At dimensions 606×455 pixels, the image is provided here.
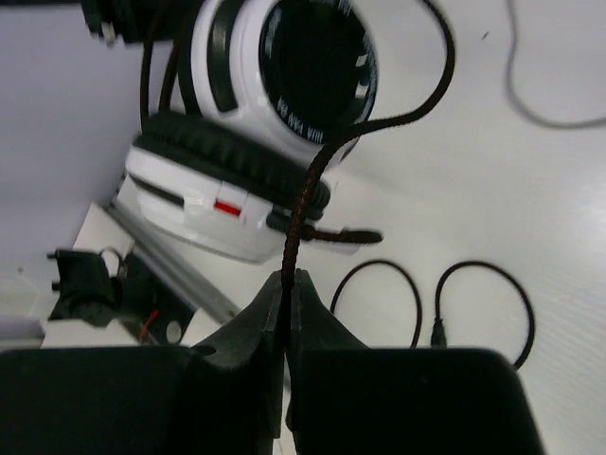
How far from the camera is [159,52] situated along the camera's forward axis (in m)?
0.671

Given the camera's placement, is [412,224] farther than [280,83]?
Yes

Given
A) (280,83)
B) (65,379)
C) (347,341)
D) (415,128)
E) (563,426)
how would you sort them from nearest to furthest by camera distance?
(65,379), (347,341), (280,83), (563,426), (415,128)

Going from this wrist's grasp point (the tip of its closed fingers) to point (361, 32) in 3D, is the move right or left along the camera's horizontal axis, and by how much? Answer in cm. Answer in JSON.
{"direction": "right", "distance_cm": 3.1}

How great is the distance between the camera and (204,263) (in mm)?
518

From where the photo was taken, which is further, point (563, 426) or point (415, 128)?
point (415, 128)

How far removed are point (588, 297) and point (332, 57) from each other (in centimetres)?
25.8

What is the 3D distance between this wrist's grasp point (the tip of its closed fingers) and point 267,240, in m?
0.026

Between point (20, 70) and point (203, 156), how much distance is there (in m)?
0.617

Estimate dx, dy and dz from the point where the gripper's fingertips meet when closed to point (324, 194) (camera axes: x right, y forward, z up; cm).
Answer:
(1.5, 3.4, 3.6)

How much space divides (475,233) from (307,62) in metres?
0.237

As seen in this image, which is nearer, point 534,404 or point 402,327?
point 534,404

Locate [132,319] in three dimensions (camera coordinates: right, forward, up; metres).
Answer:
(-0.244, 0.526, -0.127)

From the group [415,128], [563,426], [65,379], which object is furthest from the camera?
[415,128]

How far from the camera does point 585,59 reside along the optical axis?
12.06 inches

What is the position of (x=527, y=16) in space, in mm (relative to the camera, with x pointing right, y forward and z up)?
(205, 339, 196)

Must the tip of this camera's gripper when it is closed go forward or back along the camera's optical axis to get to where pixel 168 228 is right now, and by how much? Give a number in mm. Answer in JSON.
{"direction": "forward", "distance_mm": 19}

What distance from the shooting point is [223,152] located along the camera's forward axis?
149 millimetres

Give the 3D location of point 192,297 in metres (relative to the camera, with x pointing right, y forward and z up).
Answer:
(-0.154, 0.514, -0.092)

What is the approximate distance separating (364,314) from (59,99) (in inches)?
24.04

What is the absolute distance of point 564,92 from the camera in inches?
12.20

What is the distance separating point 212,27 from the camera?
0.476ft

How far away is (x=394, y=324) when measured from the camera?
35.2 centimetres

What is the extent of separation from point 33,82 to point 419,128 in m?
0.600

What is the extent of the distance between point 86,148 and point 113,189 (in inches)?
3.70

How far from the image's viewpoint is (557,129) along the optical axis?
307 mm

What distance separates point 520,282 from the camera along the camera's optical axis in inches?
11.83
